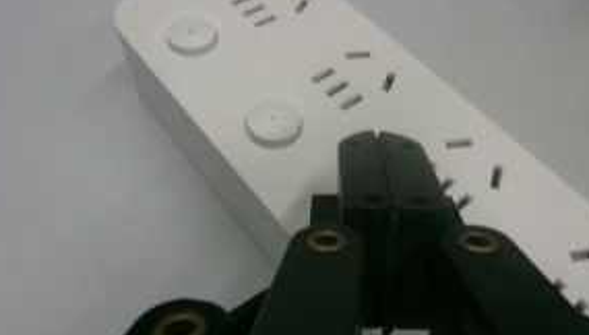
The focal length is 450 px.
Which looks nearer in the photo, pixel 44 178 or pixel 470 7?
pixel 44 178

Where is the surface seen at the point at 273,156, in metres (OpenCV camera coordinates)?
(-0.005, -0.003, 0.117)

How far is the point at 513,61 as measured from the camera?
0.597ft

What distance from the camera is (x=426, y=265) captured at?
0.255 ft

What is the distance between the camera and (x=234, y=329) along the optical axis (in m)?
0.065

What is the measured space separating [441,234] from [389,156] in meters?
0.024

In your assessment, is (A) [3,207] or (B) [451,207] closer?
(B) [451,207]

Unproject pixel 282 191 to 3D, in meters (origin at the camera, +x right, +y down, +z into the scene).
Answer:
(-0.003, 0.006, 0.111)

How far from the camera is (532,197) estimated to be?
109mm

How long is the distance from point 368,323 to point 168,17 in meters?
0.113

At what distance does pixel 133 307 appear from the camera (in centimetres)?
12.7

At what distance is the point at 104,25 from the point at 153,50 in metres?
0.069

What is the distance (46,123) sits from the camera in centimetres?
16.5

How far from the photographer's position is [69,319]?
12.6 centimetres

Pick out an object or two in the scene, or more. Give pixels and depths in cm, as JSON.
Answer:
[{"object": "round button", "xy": [275, 123], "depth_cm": 12.1}, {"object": "strip", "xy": [218, 100], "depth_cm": 12.8}]

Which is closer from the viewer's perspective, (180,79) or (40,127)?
(180,79)

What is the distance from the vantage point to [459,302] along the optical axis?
6.4cm

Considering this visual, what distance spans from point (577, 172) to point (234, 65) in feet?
0.404
